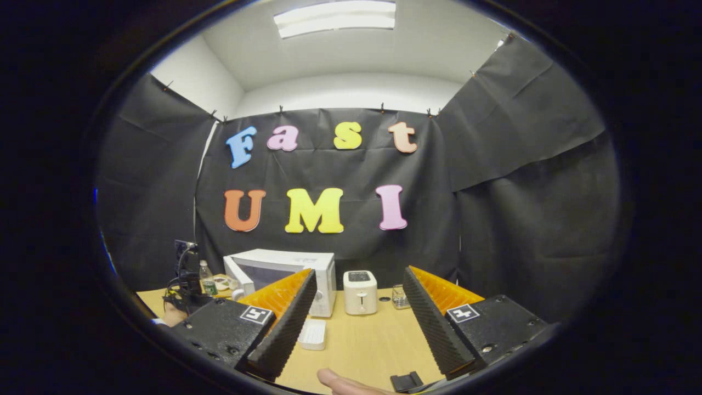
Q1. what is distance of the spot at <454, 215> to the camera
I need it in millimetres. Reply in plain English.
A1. Seen from the camera, the spot at <454, 215> lies at a depth of 1006mm.

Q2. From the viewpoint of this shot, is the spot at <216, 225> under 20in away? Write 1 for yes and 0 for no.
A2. 0

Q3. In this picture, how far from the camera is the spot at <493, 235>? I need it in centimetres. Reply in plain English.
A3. The range from the camera to the spot at <493, 235> is 66.0cm.

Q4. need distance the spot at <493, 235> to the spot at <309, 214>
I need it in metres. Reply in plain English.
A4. distance from the spot at <493, 235> to the spot at <309, 214> is roughly 1.068m

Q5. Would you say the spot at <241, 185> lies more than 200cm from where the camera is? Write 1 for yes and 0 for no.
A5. 0

